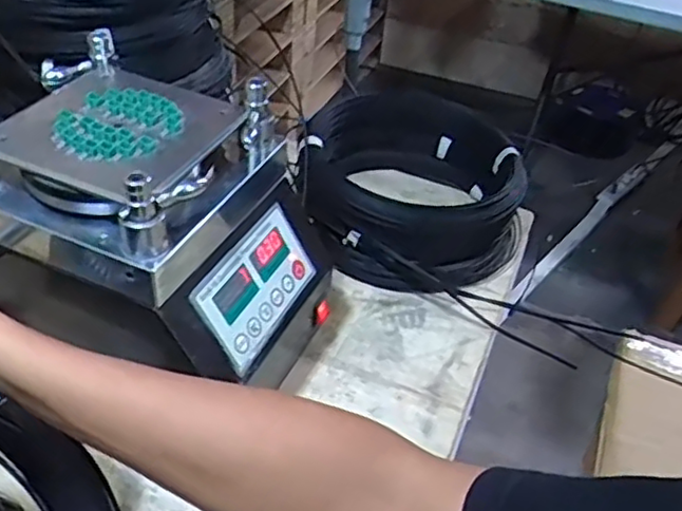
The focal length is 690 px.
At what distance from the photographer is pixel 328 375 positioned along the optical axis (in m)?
0.767

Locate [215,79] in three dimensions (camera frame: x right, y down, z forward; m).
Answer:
(-0.179, -0.251, 0.993)

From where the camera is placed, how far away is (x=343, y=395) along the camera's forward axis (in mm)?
747

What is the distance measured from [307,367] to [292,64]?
5.433 feet

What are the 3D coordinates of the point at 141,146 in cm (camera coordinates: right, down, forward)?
(-16.6, -9.1, 57.9)

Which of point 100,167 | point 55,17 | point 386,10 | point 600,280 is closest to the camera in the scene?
point 100,167

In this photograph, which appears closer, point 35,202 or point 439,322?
point 35,202

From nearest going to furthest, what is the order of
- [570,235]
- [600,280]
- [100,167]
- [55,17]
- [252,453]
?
[252,453] < [100,167] < [55,17] < [600,280] < [570,235]

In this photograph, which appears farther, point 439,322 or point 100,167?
point 439,322

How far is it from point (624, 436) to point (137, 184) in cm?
75.5

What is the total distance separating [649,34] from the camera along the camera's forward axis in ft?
6.370

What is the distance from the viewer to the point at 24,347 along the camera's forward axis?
1.171ft

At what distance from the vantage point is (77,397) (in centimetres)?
35.7

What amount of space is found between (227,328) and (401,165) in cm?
54.0

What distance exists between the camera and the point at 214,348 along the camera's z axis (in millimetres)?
599

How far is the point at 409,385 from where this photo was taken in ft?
2.524

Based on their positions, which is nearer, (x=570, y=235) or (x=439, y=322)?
(x=439, y=322)

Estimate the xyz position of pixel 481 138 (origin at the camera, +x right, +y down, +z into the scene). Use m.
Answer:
(0.208, -0.172, 1.024)

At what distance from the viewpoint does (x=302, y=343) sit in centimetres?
79.5

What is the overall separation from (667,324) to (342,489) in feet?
6.268

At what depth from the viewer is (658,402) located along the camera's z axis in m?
0.972

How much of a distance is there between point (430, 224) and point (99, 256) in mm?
410

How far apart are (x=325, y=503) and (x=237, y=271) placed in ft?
1.007
